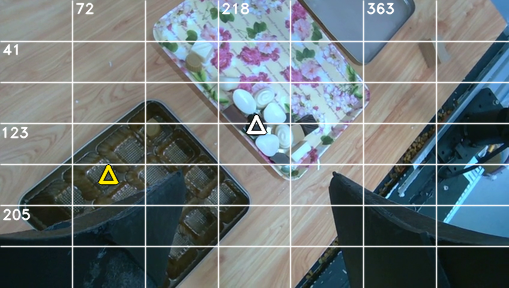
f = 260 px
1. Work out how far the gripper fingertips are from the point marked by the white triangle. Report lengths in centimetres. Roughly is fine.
23 cm.
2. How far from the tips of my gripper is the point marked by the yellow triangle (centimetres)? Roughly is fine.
26 cm.
